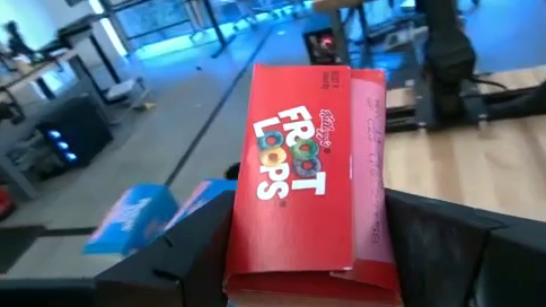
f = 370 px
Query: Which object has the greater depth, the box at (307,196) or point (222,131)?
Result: Point (222,131).
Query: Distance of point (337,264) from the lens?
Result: Approximately 82 mm.
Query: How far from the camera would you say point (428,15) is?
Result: Approximately 638 mm.
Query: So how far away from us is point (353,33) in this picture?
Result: Approximately 3088 mm.
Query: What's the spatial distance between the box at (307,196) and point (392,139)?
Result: Approximately 704 mm.
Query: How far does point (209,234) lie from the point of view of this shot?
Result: Approximately 76 mm.
